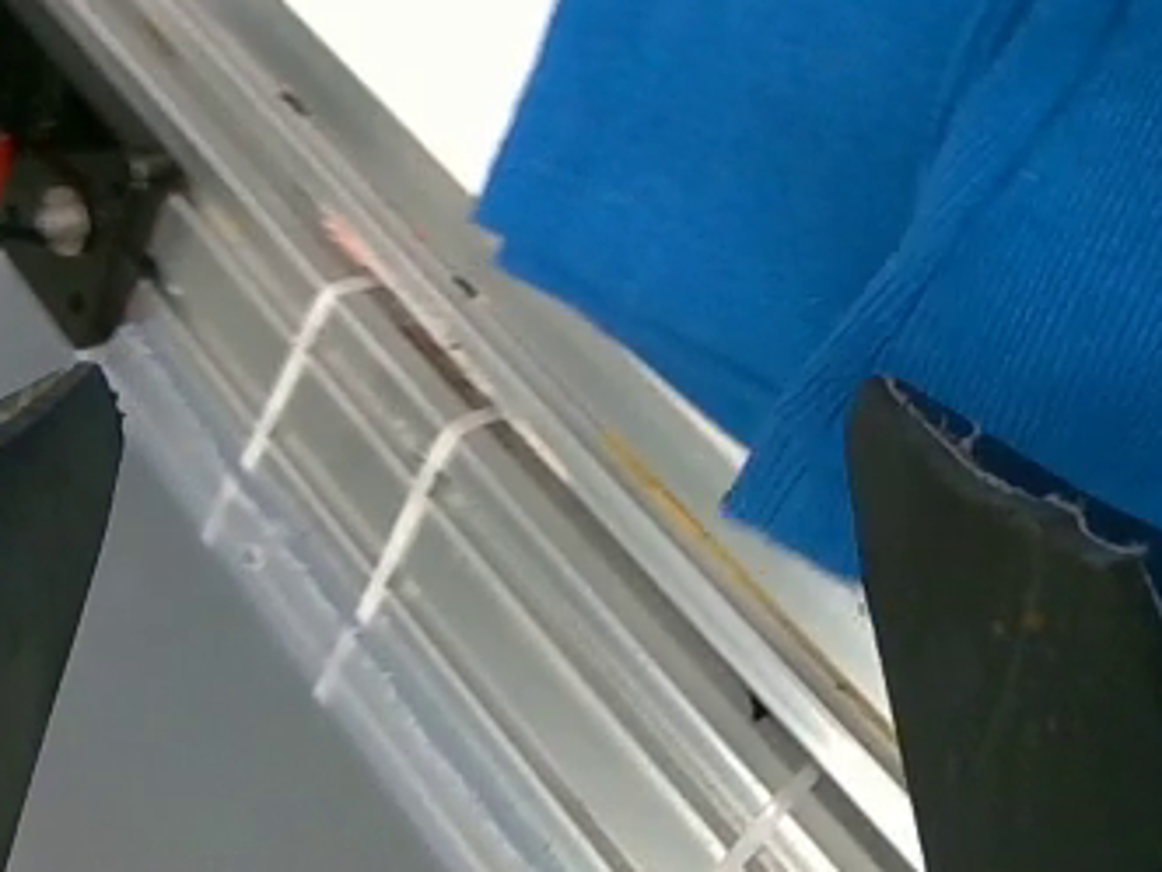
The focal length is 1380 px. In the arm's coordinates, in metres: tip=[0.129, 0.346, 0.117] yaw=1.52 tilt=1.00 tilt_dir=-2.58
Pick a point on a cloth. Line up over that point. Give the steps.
Cloth: at (1107, 8)
Where the gripper would land: (794, 336)
Gap right in the picture ≈ 0.035 m
Gap up in the picture ≈ 0.047 m
Picture right, in the arm's axes = (cos(yaw), sin(yaw)) = (cos(1.52), sin(1.52)) = (0.051, 0.999)
Picture up, in the arm's axes = (-sin(yaw), cos(yaw)) = (-0.999, 0.051)
Move = gap right × picture right + gap up × picture up = 0.035 × (0.051, 0.999) + 0.047 × (-0.999, 0.051) = (-0.045, 0.037) m
Goal = tip + move = (0.129, 0.346) + (-0.045, 0.037) = (0.084, 0.383) m
Length of the move = √((-0.045)² + 0.037²) = 0.058 m
Lined up before the move (within 0.02 m)? 0.058 ≥ 0.02, so no
